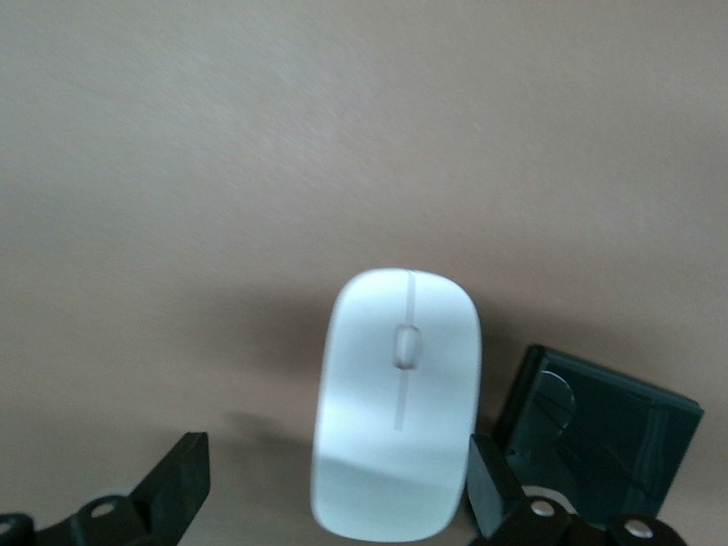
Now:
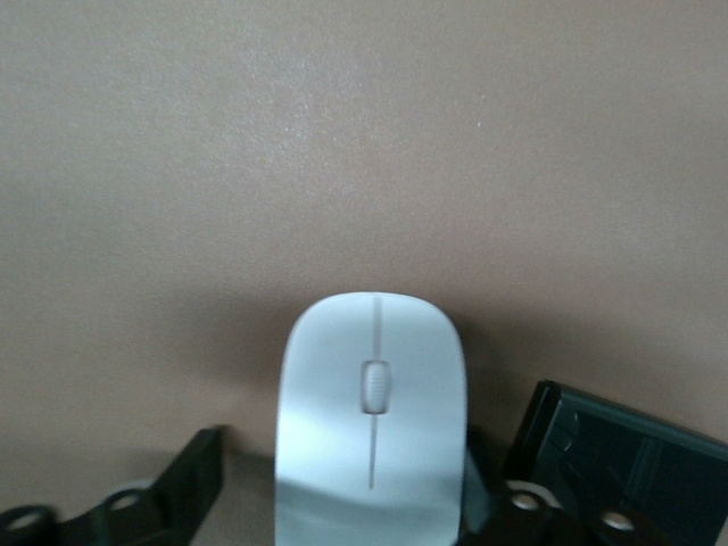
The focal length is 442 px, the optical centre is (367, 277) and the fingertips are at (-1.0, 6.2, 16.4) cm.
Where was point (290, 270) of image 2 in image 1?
[317, 252]
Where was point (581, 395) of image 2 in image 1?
[565, 355]
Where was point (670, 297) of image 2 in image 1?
[640, 274]
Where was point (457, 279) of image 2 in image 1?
[459, 258]
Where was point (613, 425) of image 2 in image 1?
[591, 381]
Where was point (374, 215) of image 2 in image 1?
[389, 204]
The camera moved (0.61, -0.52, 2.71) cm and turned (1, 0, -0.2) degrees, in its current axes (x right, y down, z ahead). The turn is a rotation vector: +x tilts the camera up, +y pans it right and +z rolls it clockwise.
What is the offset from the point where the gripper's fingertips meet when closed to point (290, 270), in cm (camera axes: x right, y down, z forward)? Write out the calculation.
In image 1: (317, 252)
Lens distortion: small
Without the rotation = (317, 252) rotated by (-1, 0, 0.2) degrees = (317, 260)
Parallax in x = 317 − 290 = 27 px
Pixels from centre = 317 − 367 = -50 px
Depth = (focal length × move right − pixels from centre × move ahead) ÷ parallax = (442 × 0.61 − (-50) × 2.71) ÷ 27 = (269.62 − (-135.5)) ÷ 27 = 405.12 ÷ 27 = 15.0 cm
Right of the camera = (x − centre x) × depth ÷ focal length = (290 − 367) × 15.0 ÷ 442 = -2.6 cm
Down from the camera = (y − centre y) × depth ÷ focal length = (270 − 277) × 15.0 ÷ 442 = -0.2 cm
Offset = (right, down, depth) − fingertips = (-2.6, -0.2, 15.0) − (-1.0, 6.2, 16.4) = (-1.6, -6.4, -1.4) cm
Between the fingers? no
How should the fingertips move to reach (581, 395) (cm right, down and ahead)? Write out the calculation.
In image 1: (565, 355)
Lens distortion: small
Without the rotation = (565, 355) rotated by (-1, 0, 0.2) degrees = (565, 364)
Parallax in y = 364 − 395 = -31 px
Pixels from centre = 364 − 277 = 87 px
Depth = (focal length × move down − pixels from centre × move ahead) ÷ parallax = (442 × (-0.52) − 87 × 2.71) ÷ (-31) = (-229.84 − 235.77) ÷ (-31) = -465.61 ÷ (-31) = 15.0 cm
Right of the camera = (x − centre x) × depth ÷ focal length = (581 − 367) × 15.0 ÷ 442 = 7.3 cm
Down from the camera = (y − centre y) × depth ÷ focal length = (395 − 277) × 15.0 ÷ 442 = 4.0 cm
Offset = (right, down, depth) − fingertips = (7.3, 4.0, 15.0) − (-1.0, 6.2, 16.4) = (8.3, -2.2, -1.4) cm
Between the fingers? no
